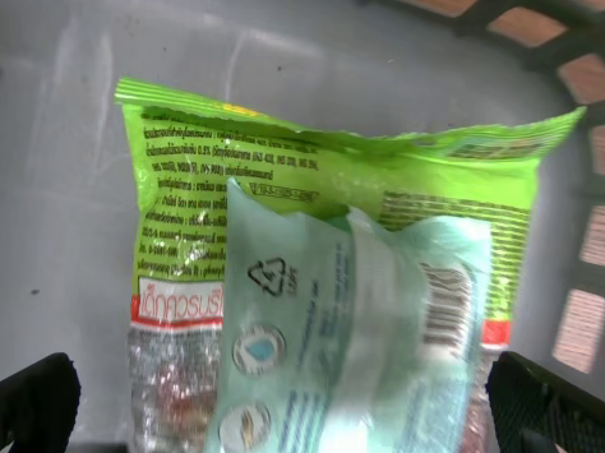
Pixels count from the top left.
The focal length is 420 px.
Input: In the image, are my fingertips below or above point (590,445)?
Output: Above.
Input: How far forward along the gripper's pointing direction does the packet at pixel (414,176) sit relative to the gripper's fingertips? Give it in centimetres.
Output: 6.1
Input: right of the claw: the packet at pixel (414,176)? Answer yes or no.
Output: Yes.
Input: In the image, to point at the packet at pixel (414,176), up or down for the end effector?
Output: up
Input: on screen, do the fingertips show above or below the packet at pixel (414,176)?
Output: Below.
